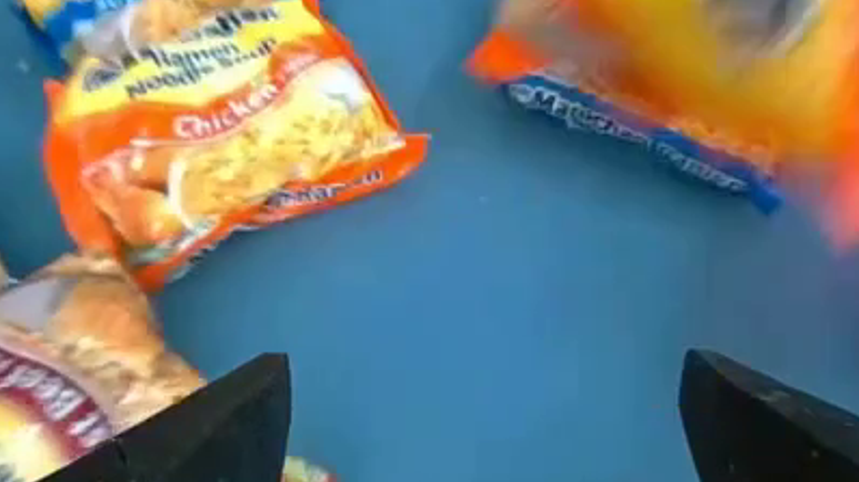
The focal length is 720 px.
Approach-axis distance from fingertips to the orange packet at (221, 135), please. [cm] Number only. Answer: 18.8
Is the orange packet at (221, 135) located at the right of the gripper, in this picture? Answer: no
